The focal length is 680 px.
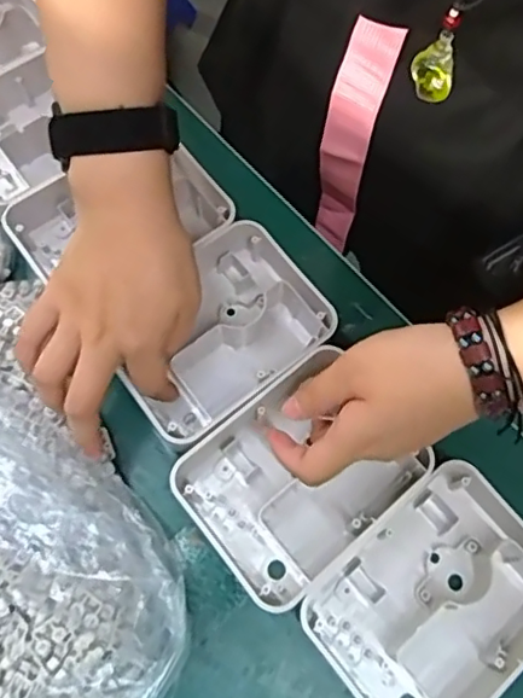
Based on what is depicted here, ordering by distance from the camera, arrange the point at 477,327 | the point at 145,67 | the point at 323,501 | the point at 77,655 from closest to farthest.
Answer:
the point at 477,327 < the point at 145,67 < the point at 77,655 < the point at 323,501

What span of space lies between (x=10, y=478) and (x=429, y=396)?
210 millimetres

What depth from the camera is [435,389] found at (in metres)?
0.315

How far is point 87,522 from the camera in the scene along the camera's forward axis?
36.6 centimetres

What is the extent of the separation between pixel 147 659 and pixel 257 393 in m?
0.146

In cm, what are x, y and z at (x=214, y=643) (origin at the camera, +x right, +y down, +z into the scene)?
(-2.5, 16.1, 40.3)

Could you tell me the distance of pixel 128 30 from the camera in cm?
33.2

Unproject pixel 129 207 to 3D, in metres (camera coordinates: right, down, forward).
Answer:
(-0.067, -0.074, 0.348)

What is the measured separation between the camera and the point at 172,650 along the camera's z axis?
1.178 ft

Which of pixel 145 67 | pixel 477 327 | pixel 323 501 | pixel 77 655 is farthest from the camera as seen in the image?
pixel 323 501

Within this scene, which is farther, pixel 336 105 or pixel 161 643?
pixel 336 105

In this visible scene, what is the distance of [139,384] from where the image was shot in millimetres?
393

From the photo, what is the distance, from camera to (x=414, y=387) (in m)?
0.318

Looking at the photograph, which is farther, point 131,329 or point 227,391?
point 227,391

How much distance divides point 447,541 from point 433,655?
60 millimetres

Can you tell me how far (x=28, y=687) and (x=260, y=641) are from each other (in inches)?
4.75

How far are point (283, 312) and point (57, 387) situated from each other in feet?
0.512

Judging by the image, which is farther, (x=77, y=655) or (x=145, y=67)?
(x=77, y=655)

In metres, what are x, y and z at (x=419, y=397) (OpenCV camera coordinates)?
(0.074, 0.022, 0.318)

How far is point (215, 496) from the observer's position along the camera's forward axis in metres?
0.422

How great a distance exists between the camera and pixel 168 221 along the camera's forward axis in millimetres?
358

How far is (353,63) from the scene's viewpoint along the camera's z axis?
372 millimetres

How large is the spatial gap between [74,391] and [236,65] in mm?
287
